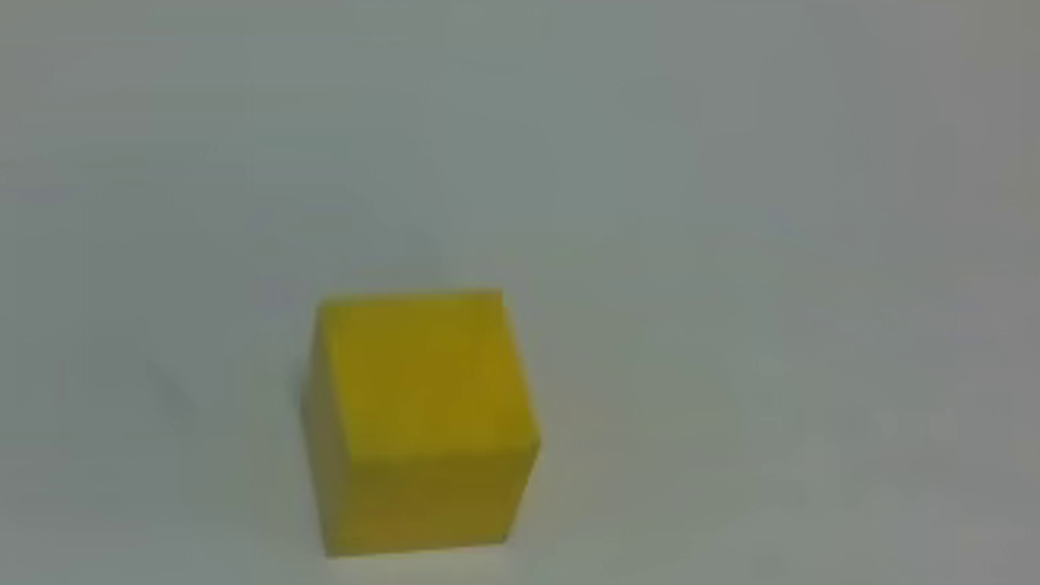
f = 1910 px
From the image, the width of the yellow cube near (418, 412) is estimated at 0.047 m.
